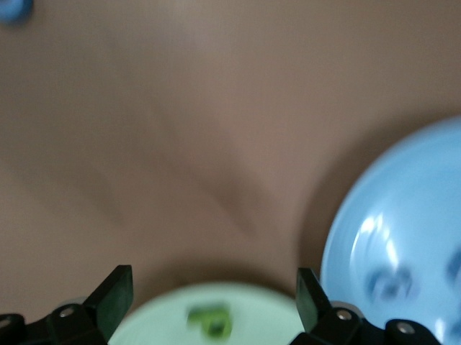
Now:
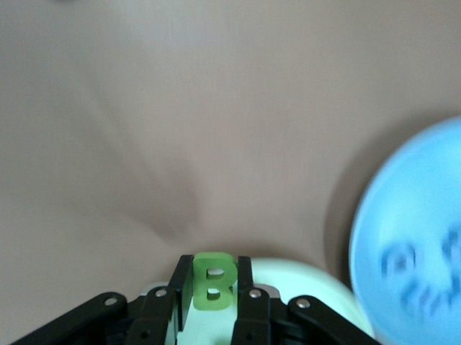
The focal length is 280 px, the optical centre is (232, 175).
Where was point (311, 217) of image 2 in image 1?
[286, 181]
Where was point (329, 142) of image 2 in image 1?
[299, 94]
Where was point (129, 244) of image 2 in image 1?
[96, 217]
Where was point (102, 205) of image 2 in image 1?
[66, 179]
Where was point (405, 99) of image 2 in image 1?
[390, 33]
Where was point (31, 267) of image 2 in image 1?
[9, 243]
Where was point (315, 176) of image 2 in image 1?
[286, 134]
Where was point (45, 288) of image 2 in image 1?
[24, 263]
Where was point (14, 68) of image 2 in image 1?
out of view
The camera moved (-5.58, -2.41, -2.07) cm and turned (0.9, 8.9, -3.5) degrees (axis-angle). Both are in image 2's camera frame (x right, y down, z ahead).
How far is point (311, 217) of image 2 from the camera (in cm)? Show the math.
In image 1: (286, 181)
Lens distortion: small
With the camera's turn undone = (286, 181) rotated by (-0.9, -8.9, 3.5) degrees = (241, 187)
Parallax in x = 241 - 311 = -70 px
Pixels from centre = 241 - 232 = 9 px
Depth = (focal length × move right - pixels from centre × move ahead) / parallax = (280 × (-5.58) - 9 × (-2.07)) / (-70) = (-1562.4 - (-18.63)) / (-70) = -1543.77 / (-70) = 22.1 cm
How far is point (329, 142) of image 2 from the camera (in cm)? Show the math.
In image 1: (299, 94)
Lens distortion: small
With the camera's turn undone = (299, 94) rotated by (-0.9, -8.9, 3.5) degrees = (259, 104)
Parallax in x = 259 - 329 = -70 px
Pixels from centre = 259 - 232 = 27 px
Depth = (focal length × move right - pixels from centre × move ahead) / parallax = (280 × (-5.58) - 27 × (-2.07)) / (-70) = (-1562.4 - (-55.89)) / (-70) = -1506.51 / (-70) = 21.5 cm
